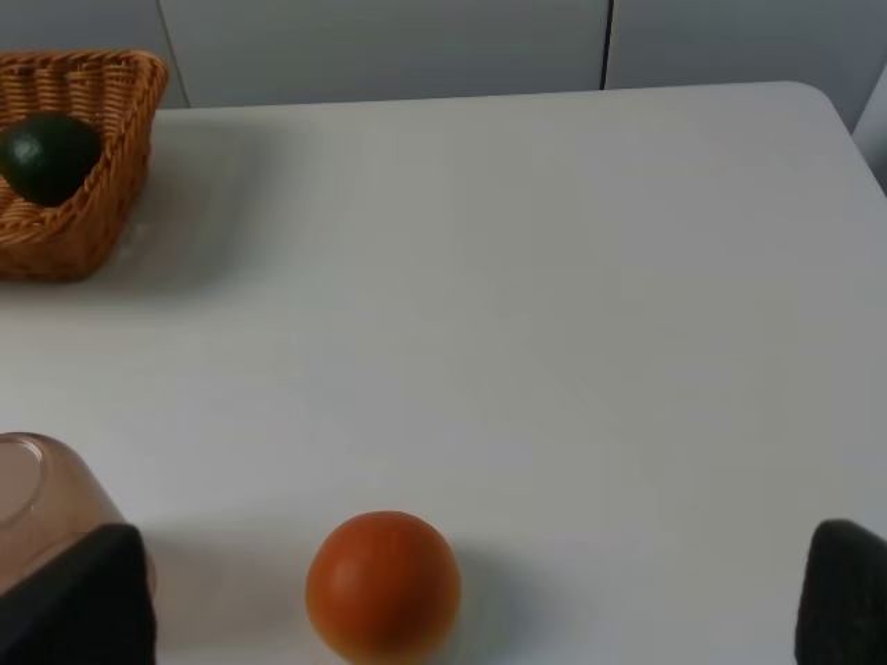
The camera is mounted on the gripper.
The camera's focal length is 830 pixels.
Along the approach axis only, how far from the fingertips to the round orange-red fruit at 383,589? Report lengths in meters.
Approx. 0.169 m.

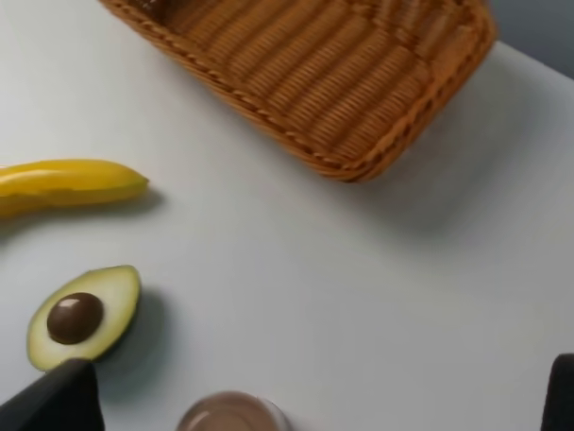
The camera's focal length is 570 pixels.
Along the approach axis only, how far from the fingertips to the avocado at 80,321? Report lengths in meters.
Approx. 0.235 m.

